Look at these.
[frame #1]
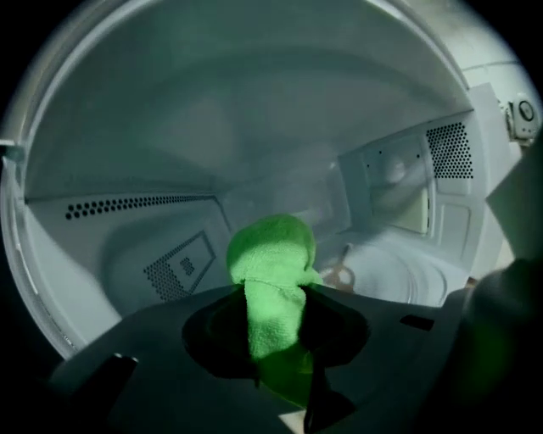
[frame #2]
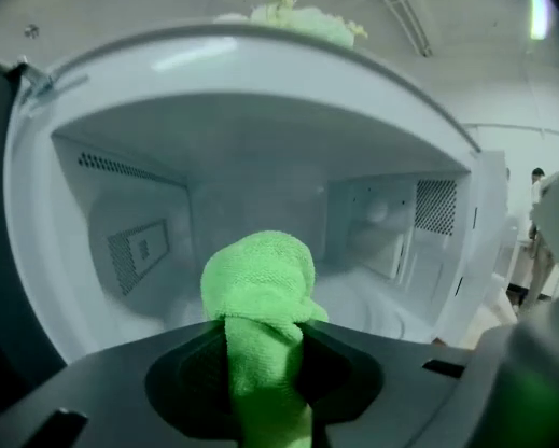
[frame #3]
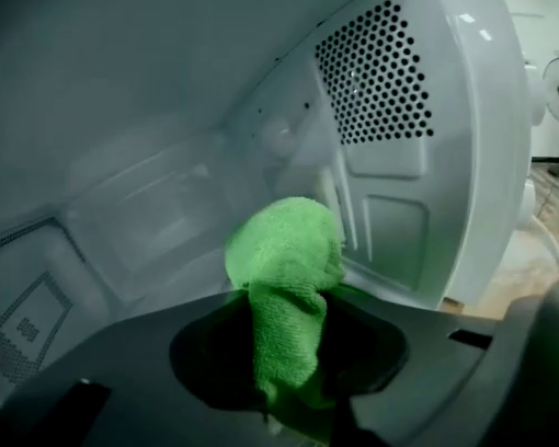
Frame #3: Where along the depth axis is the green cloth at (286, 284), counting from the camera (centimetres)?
7.2 cm
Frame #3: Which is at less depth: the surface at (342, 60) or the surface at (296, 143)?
the surface at (342, 60)
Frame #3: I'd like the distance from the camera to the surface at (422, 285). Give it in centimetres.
8.2 cm
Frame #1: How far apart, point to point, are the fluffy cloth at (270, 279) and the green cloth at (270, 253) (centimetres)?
1.5 cm
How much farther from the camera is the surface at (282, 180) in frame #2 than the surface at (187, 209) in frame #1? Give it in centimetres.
14.7 cm
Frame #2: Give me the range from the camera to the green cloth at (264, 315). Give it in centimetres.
6.5 cm
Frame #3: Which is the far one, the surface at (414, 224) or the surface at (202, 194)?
the surface at (202, 194)
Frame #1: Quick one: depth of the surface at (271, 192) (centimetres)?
25.5 cm
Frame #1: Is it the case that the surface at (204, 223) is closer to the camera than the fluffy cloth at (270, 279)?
no
